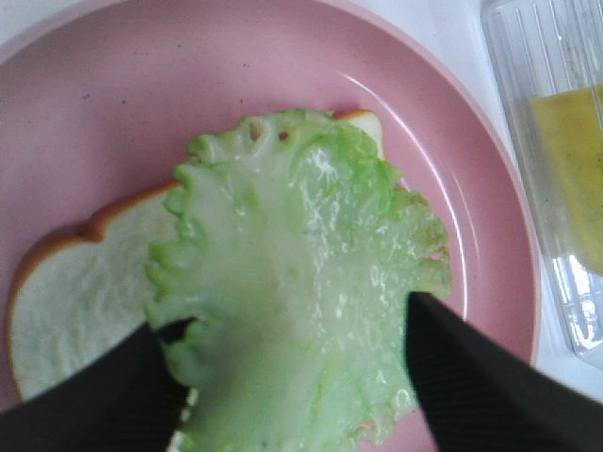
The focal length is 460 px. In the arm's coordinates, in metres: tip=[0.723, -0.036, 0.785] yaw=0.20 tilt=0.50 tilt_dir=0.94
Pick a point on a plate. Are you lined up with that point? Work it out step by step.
Plate: at (111, 85)
Going straight down, the gripper lands at: (267, 304)
Error right in the picture ≈ -0.045 m
Error up in the picture ≈ 0.066 m
Picture right, in the arm's axes = (cos(yaw), sin(yaw)) = (cos(0.20), sin(0.20)) = (0.980, 0.199)
Picture up, in the arm's axes = (-sin(yaw), cos(yaw)) = (-0.199, 0.980)
Move = error right × picture right + error up × picture up = -0.045 × (0.980, 0.199) + 0.066 × (-0.199, 0.980) = (-0.057, 0.056) m
Target = tip + move = (0.723, -0.036) + (-0.057, 0.056) = (0.666, 0.020) m
Distance to move = √((-0.057)² + 0.056²) = 0.080 m
Lined up (within 0.02 m)? 0.080 ≥ 0.02, so no
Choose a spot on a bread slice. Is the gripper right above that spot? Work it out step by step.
Bread slice: at (80, 289)
Going straight down, the gripper lands at: (267, 304)
Error right in the picture ≈ -0.053 m
Error up in the picture ≈ 0.008 m
Picture right, in the arm's axes = (cos(yaw), sin(yaw)) = (cos(0.20), sin(0.20)) = (0.980, 0.199)
Picture up, in the arm's axes = (-sin(yaw), cos(yaw)) = (-0.199, 0.980)
Move = error right × picture right + error up × picture up = -0.053 × (0.980, 0.199) + 0.008 × (-0.199, 0.980) = (-0.054, -0.003) m
Target = tip + move = (0.723, -0.036) + (-0.054, -0.003) = (0.669, -0.039) m
Distance to move = √((-0.054)² + (-0.003)²) = 0.054 m
Lined up (within 0.02 m)? 0.054 ≥ 0.02, so no
